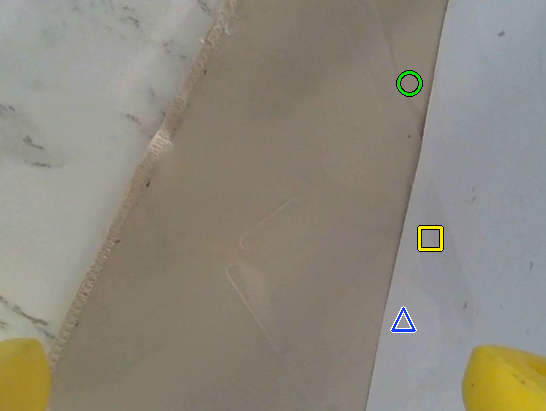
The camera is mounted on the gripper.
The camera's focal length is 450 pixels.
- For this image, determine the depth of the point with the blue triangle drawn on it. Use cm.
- Close to 16.2 cm.
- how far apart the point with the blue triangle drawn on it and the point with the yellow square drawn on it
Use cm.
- 3.0 cm
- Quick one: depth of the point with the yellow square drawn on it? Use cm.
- 16.2 cm.
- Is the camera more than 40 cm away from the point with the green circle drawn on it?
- no
